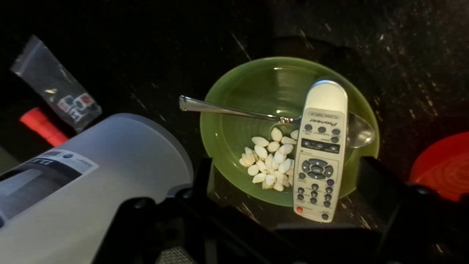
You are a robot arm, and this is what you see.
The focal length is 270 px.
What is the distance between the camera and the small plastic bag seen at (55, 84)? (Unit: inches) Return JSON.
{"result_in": 14.4}

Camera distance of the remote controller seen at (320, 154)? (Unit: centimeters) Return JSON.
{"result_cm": 22.3}

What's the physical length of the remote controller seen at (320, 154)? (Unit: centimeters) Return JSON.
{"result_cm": 12.9}

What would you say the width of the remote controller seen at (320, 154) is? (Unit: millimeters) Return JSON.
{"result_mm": 39}

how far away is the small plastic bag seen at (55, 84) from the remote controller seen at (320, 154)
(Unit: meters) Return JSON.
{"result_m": 0.355}

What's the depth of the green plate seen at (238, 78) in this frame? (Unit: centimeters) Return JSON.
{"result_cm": 27.5}

